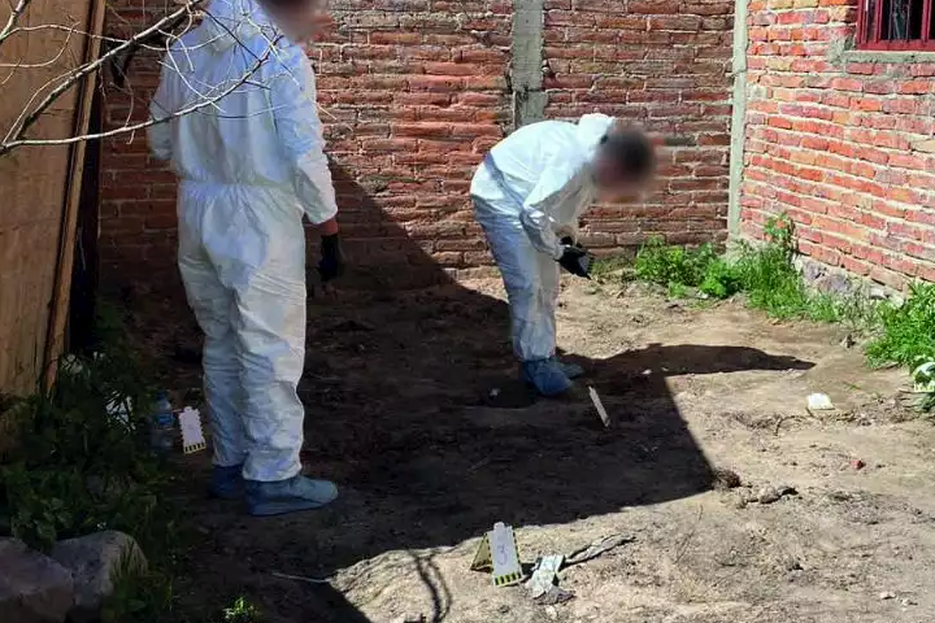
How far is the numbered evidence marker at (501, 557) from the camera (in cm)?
420.7
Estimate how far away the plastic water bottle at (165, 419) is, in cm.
553.5
